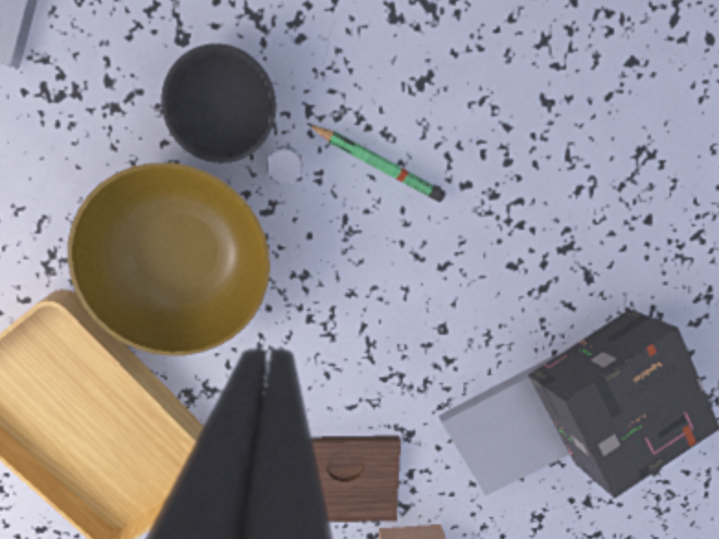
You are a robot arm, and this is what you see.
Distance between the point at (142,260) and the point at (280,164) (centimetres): 12.4 cm
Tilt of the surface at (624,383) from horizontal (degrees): 9 degrees
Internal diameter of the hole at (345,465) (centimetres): 3.2 cm
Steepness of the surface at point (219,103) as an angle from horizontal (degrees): 0 degrees
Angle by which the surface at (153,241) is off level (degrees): 0 degrees
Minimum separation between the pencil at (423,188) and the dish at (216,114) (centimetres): 2.2 cm
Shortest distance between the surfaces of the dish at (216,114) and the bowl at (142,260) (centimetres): 0.8 cm
